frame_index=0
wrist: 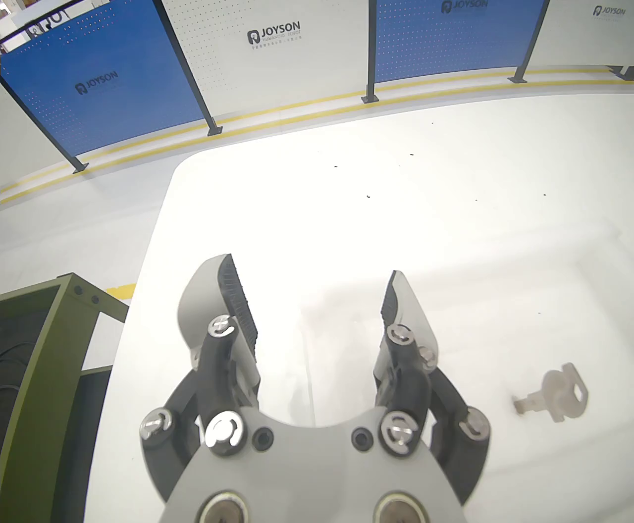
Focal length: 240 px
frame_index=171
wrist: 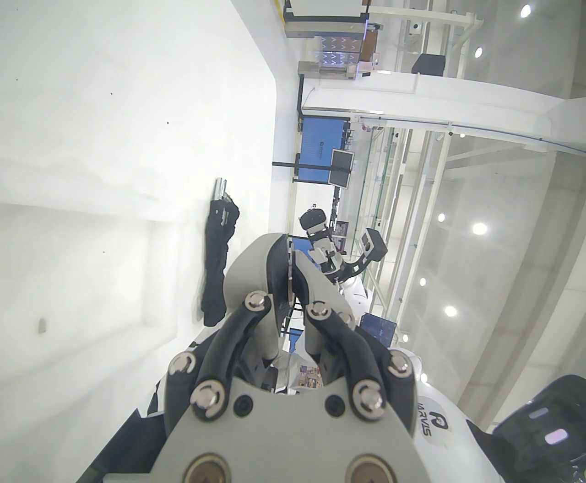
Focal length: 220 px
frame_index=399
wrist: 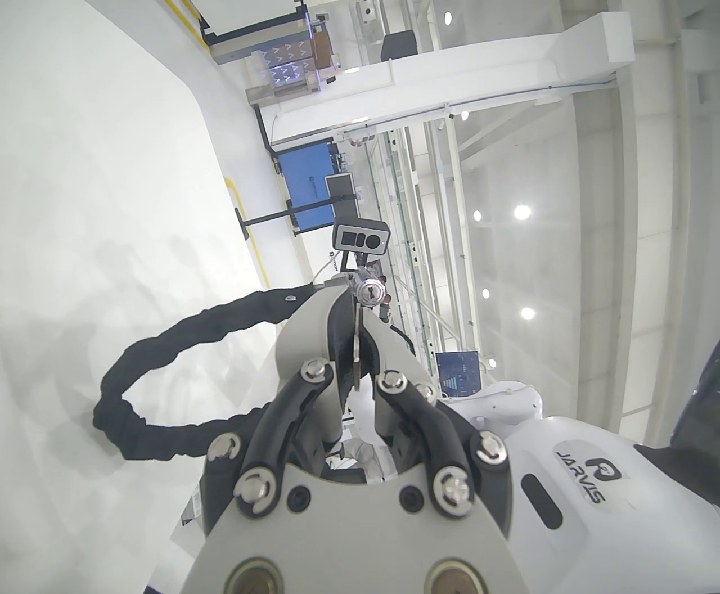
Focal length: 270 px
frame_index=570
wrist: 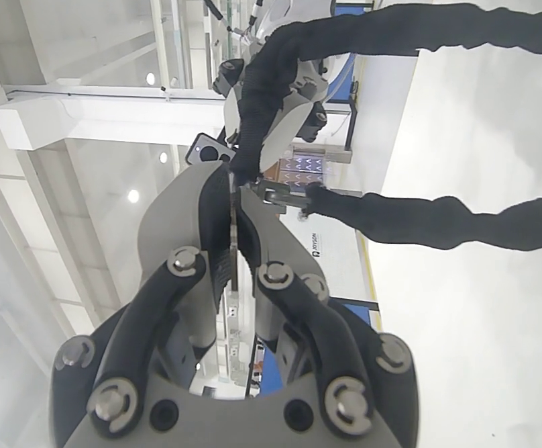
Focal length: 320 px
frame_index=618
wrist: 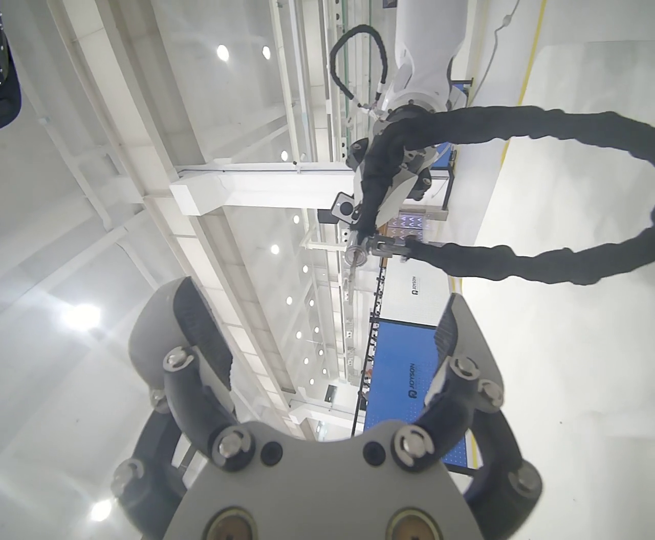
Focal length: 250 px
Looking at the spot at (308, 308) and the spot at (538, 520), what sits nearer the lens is the spot at (538, 520).
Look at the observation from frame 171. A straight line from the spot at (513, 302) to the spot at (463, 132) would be 3.03 meters long.
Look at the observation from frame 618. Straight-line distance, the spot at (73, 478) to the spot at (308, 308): 5.70 meters.
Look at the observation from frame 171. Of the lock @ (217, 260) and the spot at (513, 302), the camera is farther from the spot at (513, 302).
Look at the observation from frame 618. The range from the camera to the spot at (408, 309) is 3.04 meters.
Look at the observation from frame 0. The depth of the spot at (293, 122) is 2.08 meters.
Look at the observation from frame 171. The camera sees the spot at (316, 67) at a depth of 3.39 meters.
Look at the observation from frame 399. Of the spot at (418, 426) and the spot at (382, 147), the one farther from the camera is the spot at (382, 147).
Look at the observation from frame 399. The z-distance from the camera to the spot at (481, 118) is 4.27 meters.
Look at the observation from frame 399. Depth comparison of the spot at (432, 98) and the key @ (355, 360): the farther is the spot at (432, 98).
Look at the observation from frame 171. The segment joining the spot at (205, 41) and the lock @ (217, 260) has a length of 0.35 meters.
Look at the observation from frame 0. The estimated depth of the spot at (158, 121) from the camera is 2.14 meters.
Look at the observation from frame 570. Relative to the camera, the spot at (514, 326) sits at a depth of 0.31 meters.
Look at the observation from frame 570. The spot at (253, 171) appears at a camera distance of 0.16 meters.
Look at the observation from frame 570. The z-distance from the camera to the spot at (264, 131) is 0.17 meters.
